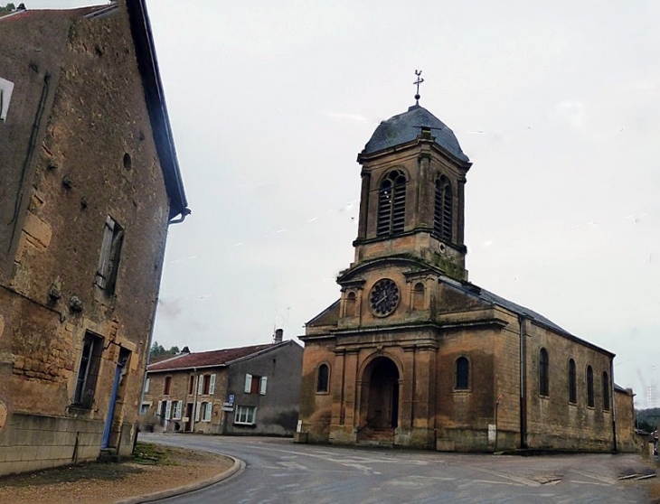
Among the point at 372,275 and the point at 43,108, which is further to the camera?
the point at 372,275

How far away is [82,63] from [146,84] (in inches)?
136

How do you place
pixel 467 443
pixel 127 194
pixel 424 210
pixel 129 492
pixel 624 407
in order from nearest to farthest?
pixel 129 492 < pixel 127 194 < pixel 467 443 < pixel 424 210 < pixel 624 407

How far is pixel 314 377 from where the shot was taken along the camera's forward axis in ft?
112

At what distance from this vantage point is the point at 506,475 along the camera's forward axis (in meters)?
14.9

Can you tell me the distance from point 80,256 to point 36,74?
11.1 feet

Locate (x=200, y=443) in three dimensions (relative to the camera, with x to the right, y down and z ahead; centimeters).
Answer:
(-519, 768, 2491)

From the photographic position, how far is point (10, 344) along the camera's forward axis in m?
9.65

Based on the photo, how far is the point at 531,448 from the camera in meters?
27.8

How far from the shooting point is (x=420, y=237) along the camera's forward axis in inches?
1255

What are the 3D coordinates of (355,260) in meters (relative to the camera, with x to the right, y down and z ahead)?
(1.43, 0.48, 34.50)

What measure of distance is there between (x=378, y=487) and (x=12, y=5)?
11189mm

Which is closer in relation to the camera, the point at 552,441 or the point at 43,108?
the point at 43,108

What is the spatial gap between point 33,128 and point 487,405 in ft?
73.5

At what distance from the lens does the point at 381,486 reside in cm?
1163

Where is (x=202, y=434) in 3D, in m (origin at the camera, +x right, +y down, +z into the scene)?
(-7.81, 11.25, 38.28)

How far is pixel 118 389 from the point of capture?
579 inches

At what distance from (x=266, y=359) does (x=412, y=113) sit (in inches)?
764

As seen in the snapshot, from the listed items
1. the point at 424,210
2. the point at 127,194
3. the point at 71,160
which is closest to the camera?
the point at 71,160

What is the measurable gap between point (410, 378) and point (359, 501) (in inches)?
805

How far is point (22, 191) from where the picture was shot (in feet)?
32.0

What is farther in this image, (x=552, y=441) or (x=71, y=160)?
(x=552, y=441)

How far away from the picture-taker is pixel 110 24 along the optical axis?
12719mm
